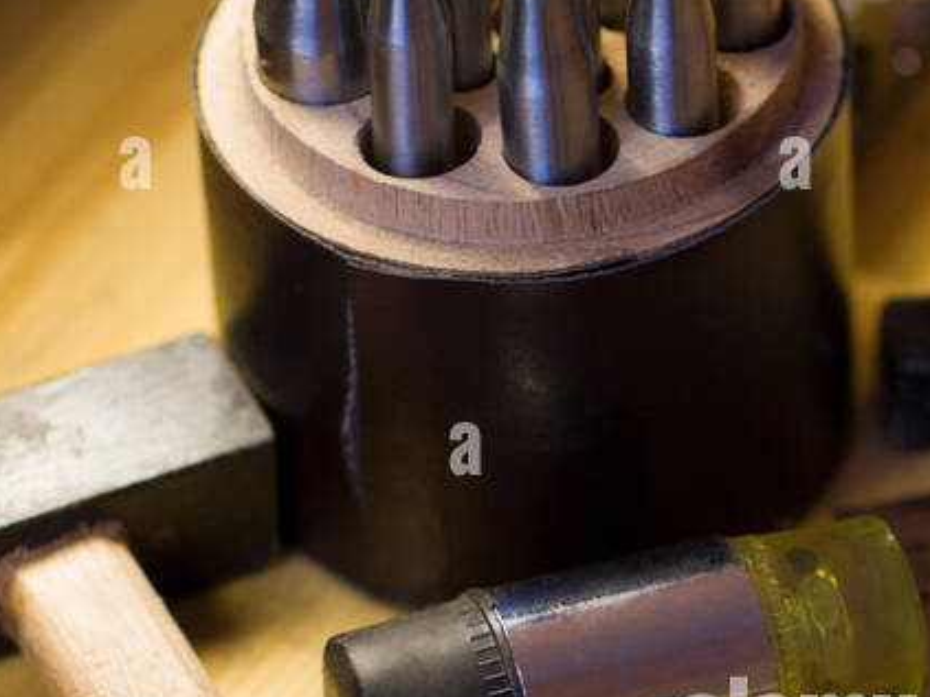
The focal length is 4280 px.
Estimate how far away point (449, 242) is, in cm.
52.8
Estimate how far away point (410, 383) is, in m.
0.538
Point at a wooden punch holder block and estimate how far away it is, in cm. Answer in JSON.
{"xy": [537, 315], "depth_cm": 52.9}
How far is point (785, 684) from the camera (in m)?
0.539
